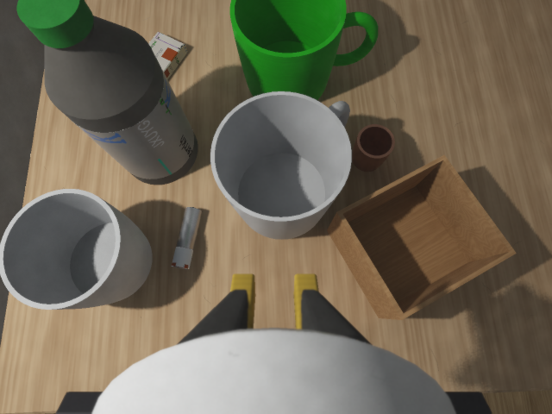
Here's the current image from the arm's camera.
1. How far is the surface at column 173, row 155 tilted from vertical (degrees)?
0 deg
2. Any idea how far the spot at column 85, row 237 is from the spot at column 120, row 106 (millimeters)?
141 mm
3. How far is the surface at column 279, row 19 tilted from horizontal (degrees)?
86 deg
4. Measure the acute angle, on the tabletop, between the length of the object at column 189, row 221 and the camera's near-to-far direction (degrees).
13 deg
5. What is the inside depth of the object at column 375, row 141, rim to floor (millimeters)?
30 mm
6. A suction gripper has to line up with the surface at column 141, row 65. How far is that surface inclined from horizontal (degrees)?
57 deg
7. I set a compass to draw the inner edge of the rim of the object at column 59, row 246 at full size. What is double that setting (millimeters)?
72 mm
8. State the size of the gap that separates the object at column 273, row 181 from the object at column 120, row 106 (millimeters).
39 mm
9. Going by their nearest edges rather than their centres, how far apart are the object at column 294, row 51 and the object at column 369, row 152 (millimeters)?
54 mm
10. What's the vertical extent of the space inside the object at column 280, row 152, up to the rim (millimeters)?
81 mm
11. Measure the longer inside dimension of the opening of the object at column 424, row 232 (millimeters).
84 mm
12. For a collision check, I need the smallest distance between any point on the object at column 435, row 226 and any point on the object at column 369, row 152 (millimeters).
25 mm
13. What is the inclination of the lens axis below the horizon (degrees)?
74 deg
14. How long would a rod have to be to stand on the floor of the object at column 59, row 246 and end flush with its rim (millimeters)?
66 mm
